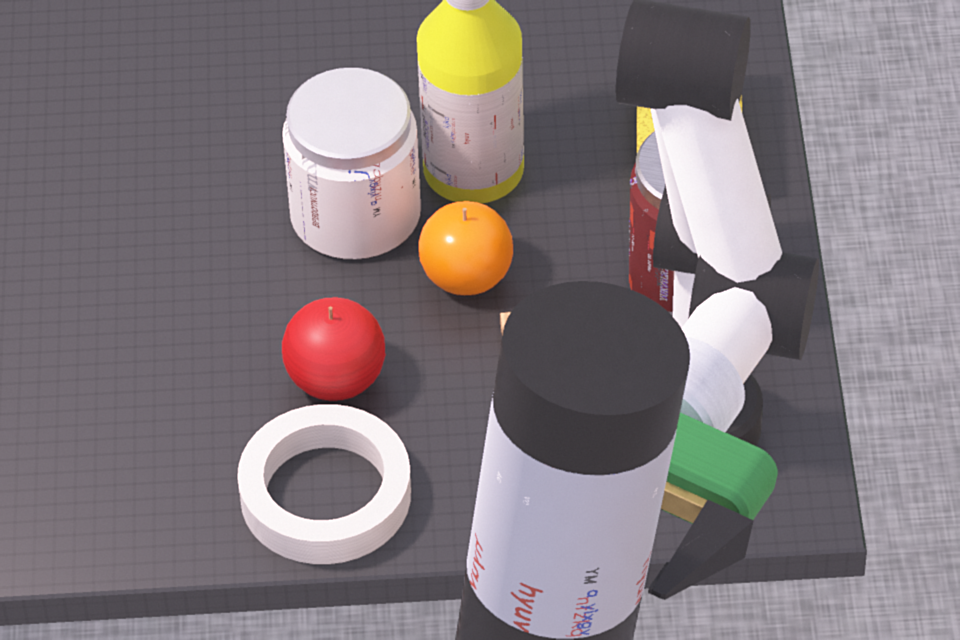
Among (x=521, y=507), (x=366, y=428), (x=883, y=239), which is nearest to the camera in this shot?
(x=521, y=507)

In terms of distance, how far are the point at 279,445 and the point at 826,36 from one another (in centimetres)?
164.2

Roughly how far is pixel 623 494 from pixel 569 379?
0.066 meters

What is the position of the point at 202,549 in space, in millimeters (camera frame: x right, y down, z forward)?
(-173, 143, 2283)

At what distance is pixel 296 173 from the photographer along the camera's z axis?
7.829 ft

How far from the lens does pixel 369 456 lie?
2.321 m

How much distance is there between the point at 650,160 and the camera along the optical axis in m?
2.323

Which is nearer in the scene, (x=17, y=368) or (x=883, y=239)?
(x=17, y=368)

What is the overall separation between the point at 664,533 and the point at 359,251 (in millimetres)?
297

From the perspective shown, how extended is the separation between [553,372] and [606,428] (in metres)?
0.036

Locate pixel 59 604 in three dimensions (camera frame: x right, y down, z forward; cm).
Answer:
(-26.0, 17.6, 226.9)

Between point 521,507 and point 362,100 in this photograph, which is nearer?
point 521,507

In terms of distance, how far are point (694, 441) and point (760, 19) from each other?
2.528 feet

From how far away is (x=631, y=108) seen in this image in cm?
251.5

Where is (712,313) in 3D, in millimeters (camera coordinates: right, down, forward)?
(122, -3, 1917)

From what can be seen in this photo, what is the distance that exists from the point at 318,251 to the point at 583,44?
0.260 metres

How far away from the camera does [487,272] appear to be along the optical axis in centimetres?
237.7

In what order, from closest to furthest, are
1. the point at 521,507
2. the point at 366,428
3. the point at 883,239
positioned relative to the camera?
the point at 521,507 → the point at 366,428 → the point at 883,239

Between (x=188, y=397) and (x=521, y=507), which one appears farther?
(x=188, y=397)

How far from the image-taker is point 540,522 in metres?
1.717

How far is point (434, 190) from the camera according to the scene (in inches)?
97.24

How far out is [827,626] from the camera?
3352mm

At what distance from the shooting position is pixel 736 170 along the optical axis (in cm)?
191.6
